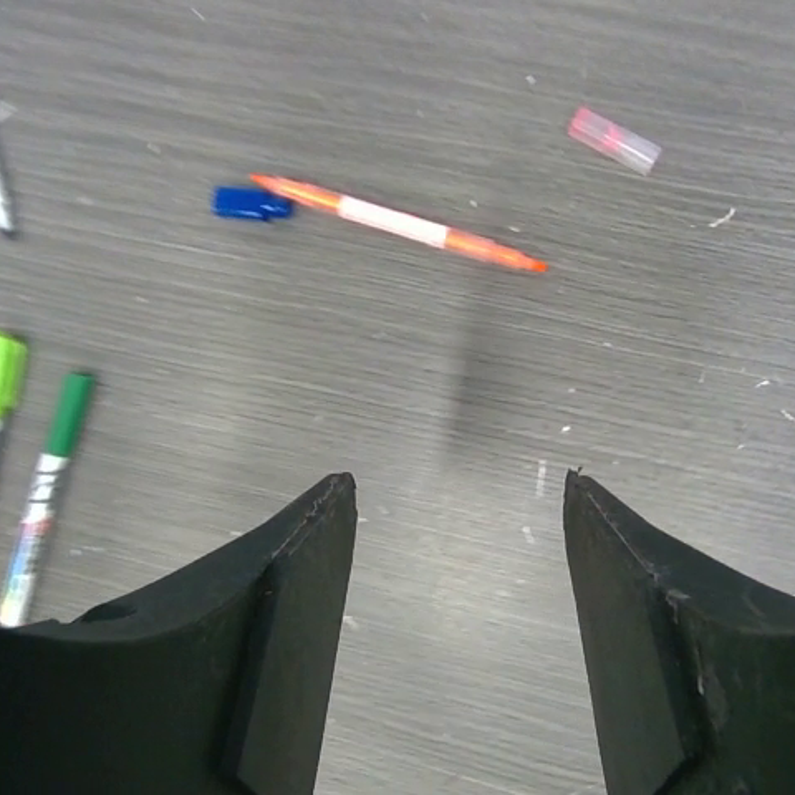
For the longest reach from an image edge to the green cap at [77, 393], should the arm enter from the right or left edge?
right
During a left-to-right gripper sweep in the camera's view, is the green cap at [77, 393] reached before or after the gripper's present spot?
before
